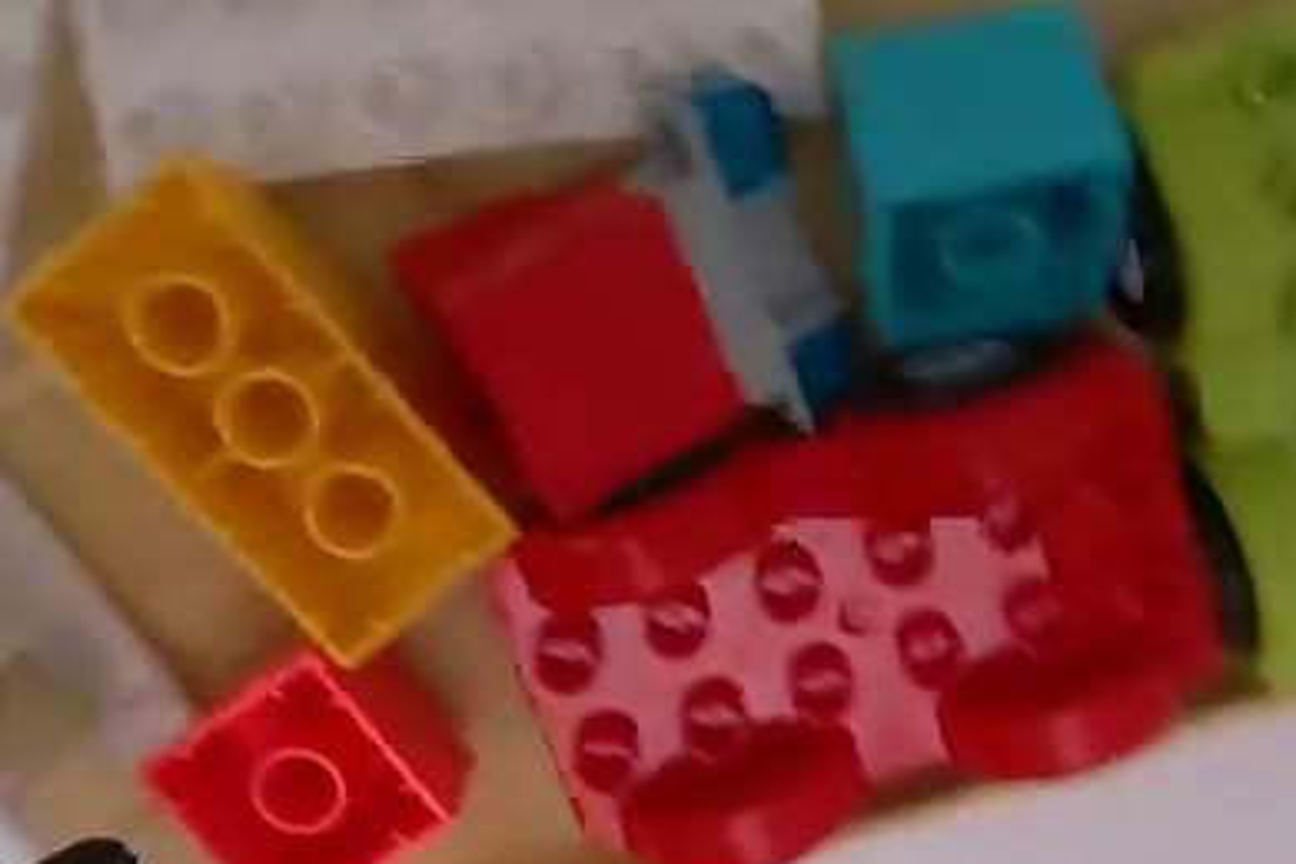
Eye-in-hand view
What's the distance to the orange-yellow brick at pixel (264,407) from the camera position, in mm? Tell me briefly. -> Looks like 172 mm.
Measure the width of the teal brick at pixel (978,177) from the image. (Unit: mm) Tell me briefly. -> 34 mm or so.
